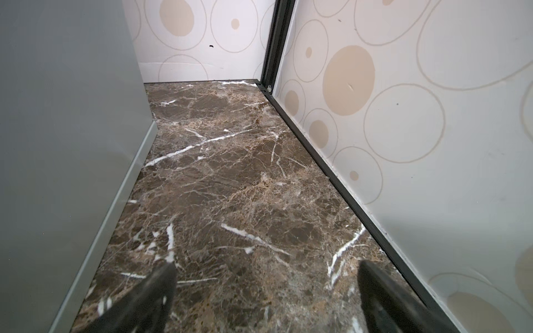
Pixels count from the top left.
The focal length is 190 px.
How far forward along the gripper's pointing direction does the dark marble at 232,189 sit relative to the gripper's fingertips, in mm? 149 mm
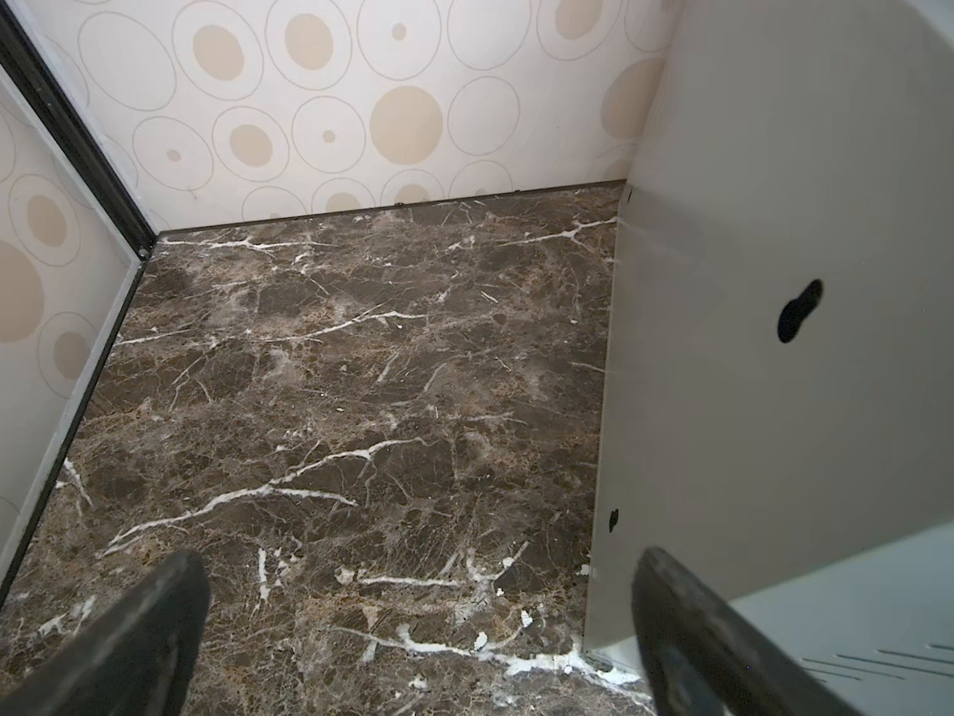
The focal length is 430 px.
How far forward along the gripper's pointing direction does the marble at 342,422 sit relative to the gripper's fingertips, in mm? 303 mm
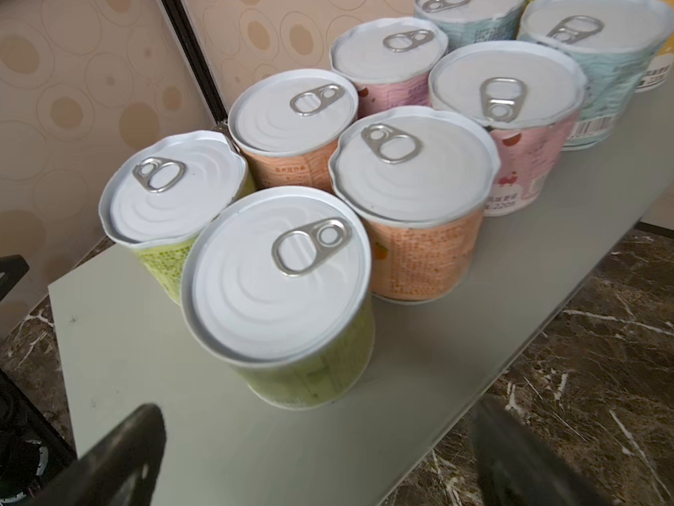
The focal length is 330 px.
How far forward along the gripper's pointing direction does the salmon can at 276,275 sit relative to the gripper's fingertips, in mm? 44 mm
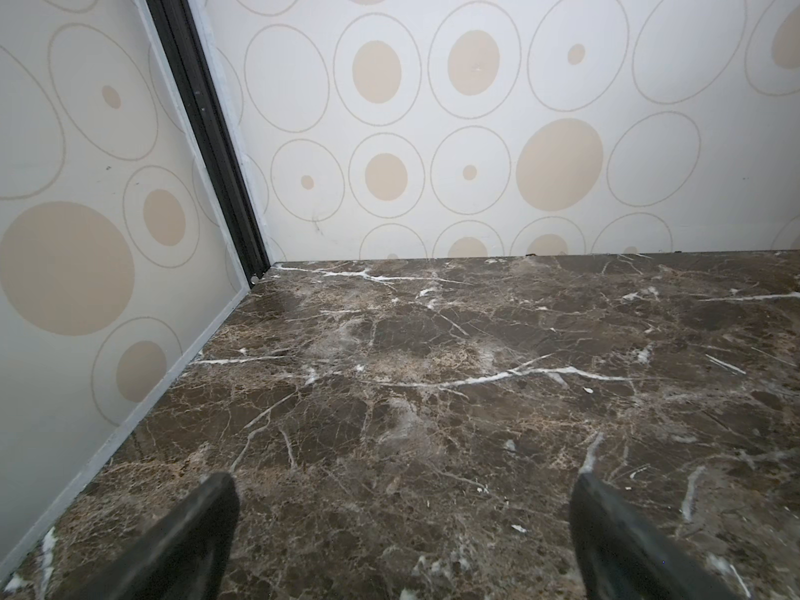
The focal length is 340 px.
How far forward along the gripper's pointing direction does the marble at 405,398 sit relative to the gripper's fingertips, in mm? 148 mm
